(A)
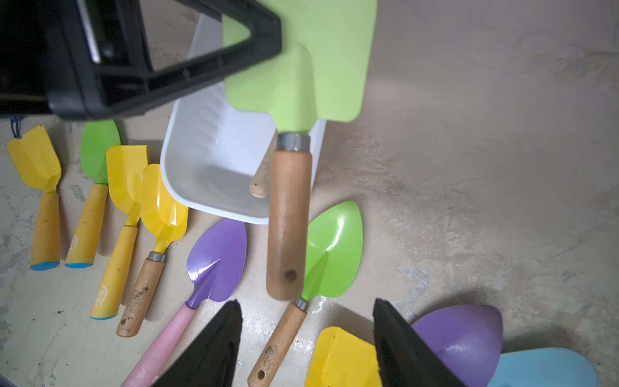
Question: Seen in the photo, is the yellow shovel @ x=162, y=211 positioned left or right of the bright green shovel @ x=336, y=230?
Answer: Left

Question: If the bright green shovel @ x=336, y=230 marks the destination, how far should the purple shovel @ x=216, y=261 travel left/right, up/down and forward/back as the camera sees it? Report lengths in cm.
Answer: Right 14.5 cm / up 3.9 cm / back 2.2 cm

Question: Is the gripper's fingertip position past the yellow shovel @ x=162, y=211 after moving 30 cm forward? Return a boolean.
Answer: True

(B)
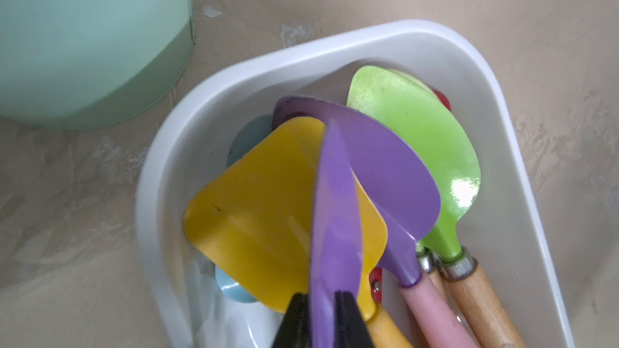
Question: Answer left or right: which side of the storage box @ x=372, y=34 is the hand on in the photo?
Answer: Left

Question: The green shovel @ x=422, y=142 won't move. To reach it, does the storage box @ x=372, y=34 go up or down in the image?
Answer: Down

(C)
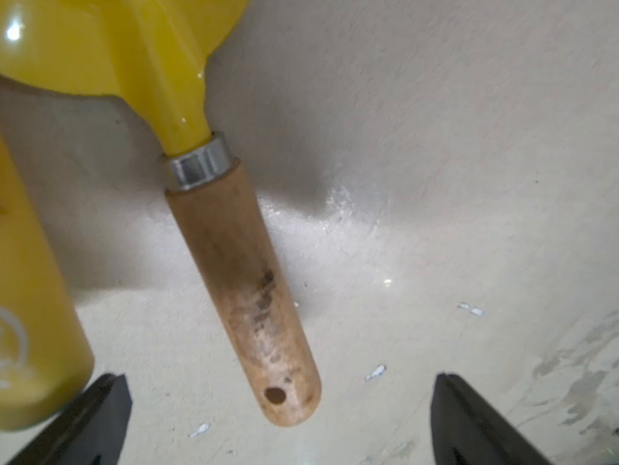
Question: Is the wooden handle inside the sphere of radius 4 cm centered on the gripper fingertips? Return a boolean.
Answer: True

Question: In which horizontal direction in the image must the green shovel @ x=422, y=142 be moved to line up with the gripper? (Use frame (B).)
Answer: Left

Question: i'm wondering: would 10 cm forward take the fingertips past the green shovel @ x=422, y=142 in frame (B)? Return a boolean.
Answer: True

